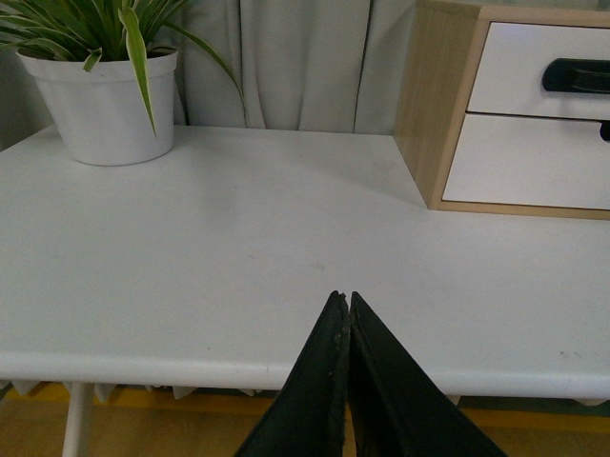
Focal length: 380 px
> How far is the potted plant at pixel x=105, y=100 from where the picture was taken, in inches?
Depth: 17.3 in.
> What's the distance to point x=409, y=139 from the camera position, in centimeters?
It's roughly 55.3 cm from the lens.
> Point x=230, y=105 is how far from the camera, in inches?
About 25.0 in from the camera.
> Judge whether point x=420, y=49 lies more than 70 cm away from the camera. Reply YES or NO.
NO
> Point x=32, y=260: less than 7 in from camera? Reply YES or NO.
NO
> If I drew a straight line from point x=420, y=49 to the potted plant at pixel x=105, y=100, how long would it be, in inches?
They're about 15.9 in apart.
